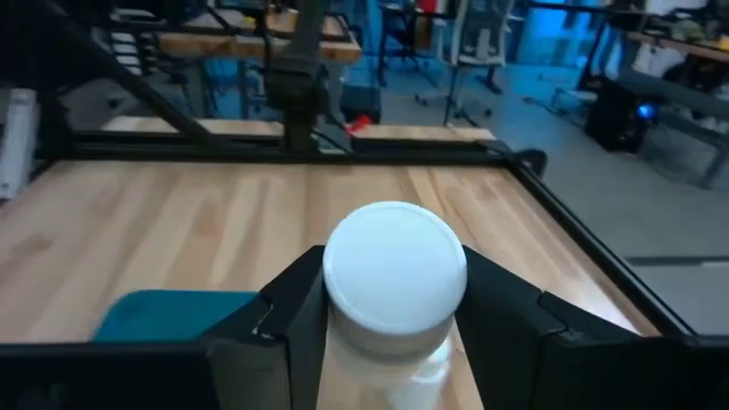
Before the grasp: does the white cap at (393, 265) fit within a 1 centimeter grip aperture? Yes or no? -> no
Let me know the depth of the white cap at (393, 265). Answer in cm. Leave out the unit. -> 8.9
